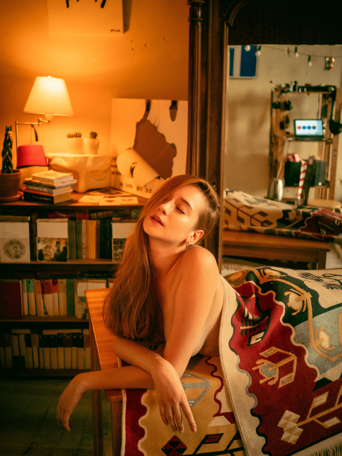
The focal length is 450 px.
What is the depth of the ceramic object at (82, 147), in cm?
256.1
